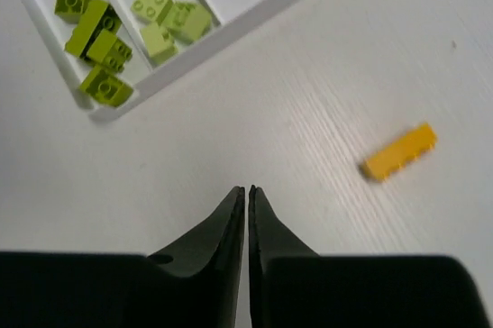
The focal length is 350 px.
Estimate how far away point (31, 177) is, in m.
0.371
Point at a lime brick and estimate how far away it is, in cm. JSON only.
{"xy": [101, 85], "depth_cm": 34.8}
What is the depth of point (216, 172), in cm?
35.1
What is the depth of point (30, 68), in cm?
38.7
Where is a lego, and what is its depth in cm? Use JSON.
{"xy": [419, 141], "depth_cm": 30.3}
